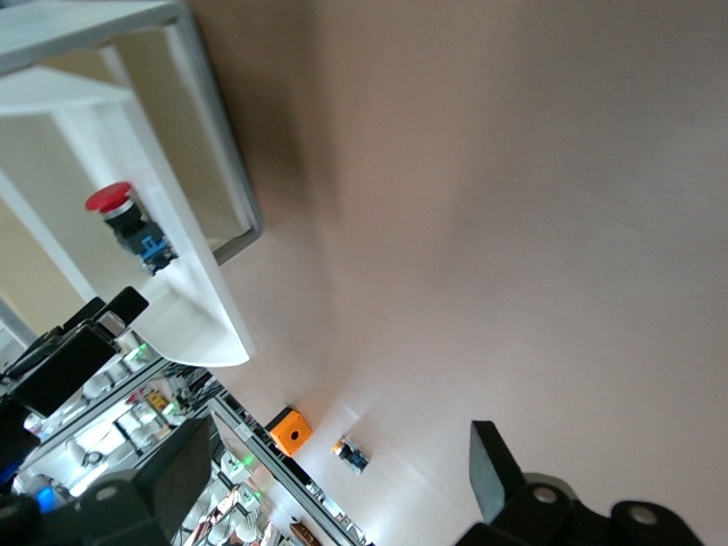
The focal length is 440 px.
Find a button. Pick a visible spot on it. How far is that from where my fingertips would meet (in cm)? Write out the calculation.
Where the fingertips would meet: pixel (339, 444), depth ≈ 16.4 cm
Button: pixel (126, 222), depth ≈ 36.5 cm
Forward = object depth - fingertip depth = 36.5 - 16.4 = 20.1 cm
Right of the fingertips ≈ -19.0 cm
Down from the fingertips ≈ -10.8 cm
Distance = √(forward² + right² + down²) = √(20.1² + (-19.0)² + (-10.8)²) = 29.7 cm
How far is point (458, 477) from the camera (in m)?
0.64
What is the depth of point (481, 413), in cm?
49.4
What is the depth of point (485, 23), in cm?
24.9
